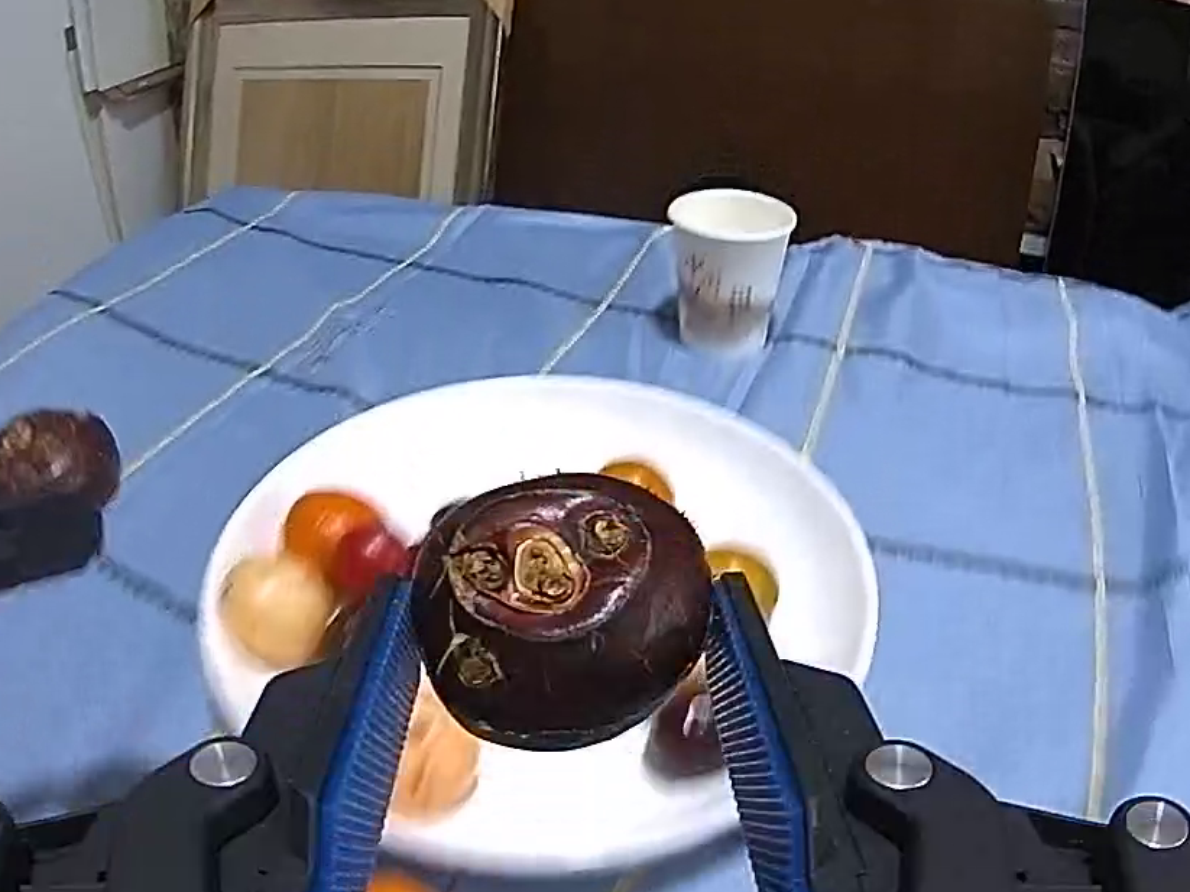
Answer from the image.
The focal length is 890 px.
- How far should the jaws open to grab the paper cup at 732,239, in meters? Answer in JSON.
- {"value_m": 0.060}
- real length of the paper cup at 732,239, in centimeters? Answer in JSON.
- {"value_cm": 9.8}
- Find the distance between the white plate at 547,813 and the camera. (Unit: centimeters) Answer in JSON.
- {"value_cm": 27.1}
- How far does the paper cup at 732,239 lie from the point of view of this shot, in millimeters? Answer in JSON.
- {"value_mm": 478}
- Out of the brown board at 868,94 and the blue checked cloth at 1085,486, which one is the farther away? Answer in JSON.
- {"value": "brown board"}
